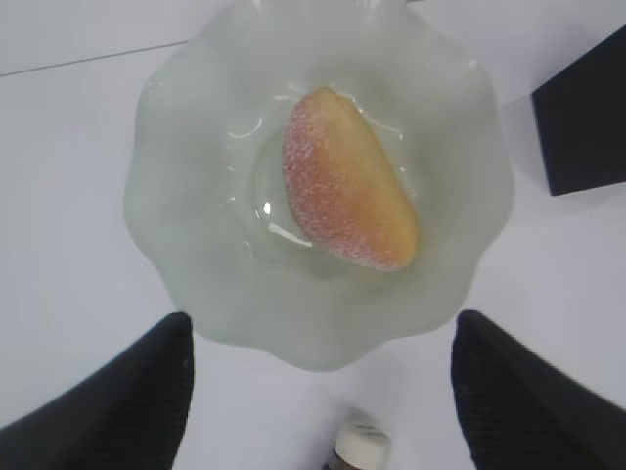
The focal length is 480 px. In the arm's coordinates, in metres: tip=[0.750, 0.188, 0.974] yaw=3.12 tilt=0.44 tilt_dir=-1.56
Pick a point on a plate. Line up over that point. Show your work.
Plate: at (196, 274)
Going straight down, the gripper lands at: (324, 289)
Gap right in the image ≈ -0.079 m
Gap up in the image ≈ 0.010 m
Image right, in the arm's axes = (cos(yaw), sin(yaw)) = (cos(3.12), sin(3.12)) = (-1.000, 0.022)
Image up, in the arm's axes = (-sin(yaw), cos(yaw)) = (-0.022, -1.000)
Move = gap right * image right + gap up * image up = -0.079 * (-1.000, 0.022) + 0.010 * (-0.022, -1.000) = (0.079, -0.012) m
Goal = tip + move = (0.750, 0.188) + (0.079, -0.012) = (0.829, 0.176) m
Length of the move = sqrt(0.079^2 + (-0.012)^2) = 0.080 m
Lined up to begin with (within 0.02 m)? 0.080 >= 0.02, so no
